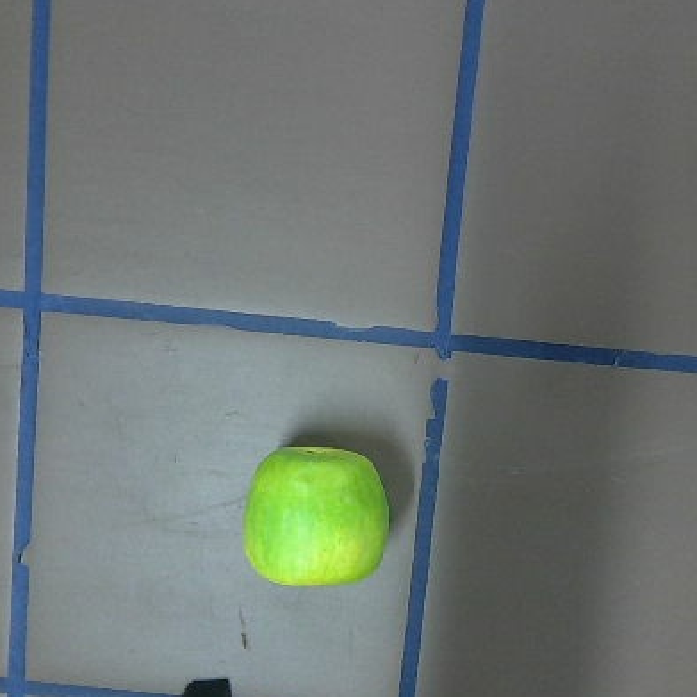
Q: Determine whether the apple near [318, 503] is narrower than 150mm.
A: Yes.
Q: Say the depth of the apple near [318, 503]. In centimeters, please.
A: 43.1cm.
